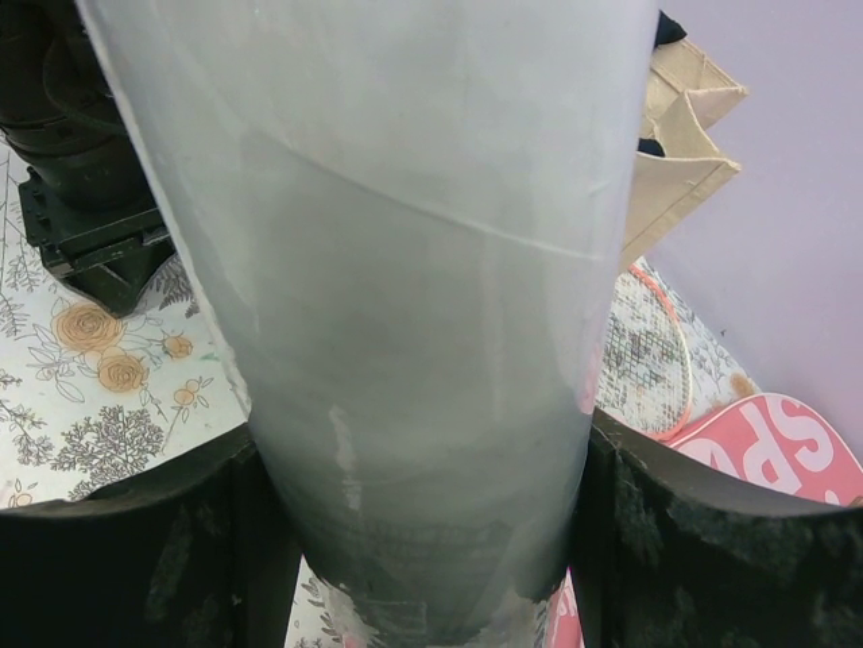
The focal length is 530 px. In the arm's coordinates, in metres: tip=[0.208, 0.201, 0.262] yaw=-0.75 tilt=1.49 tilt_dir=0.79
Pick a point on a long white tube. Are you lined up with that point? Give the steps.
Long white tube: pixel (405, 270)
Where the gripper would land if lowered vertically: (282, 567)
Gap right in the image ≈ -0.036 m (measured in the arm's xy plane; from this camera angle, the point appears right of the landing spot)
Gap up in the image ≈ -0.030 m (measured in the arm's xy plane; from this camera angle, the point appears above the landing spot)
Image right, in the arm's axes = (cos(yaw), sin(yaw)) = (cos(-0.75), sin(-0.75)) = (0.732, -0.682)
Image up, in the arm's axes = (-sin(yaw), cos(yaw)) = (0.682, 0.732)
Move = gap right × image right + gap up × image up = -0.036 × (0.732, -0.682) + (-0.030) × (0.682, 0.732) = (-0.047, 0.003) m
Goal = tip + move = (0.208, 0.201) + (-0.047, 0.003) = (0.161, 0.204) m
Distance to move = √((-0.047)² + 0.003²) = 0.047 m
Lined up (within 0.02 m)? 0.047 ≥ 0.02, so no
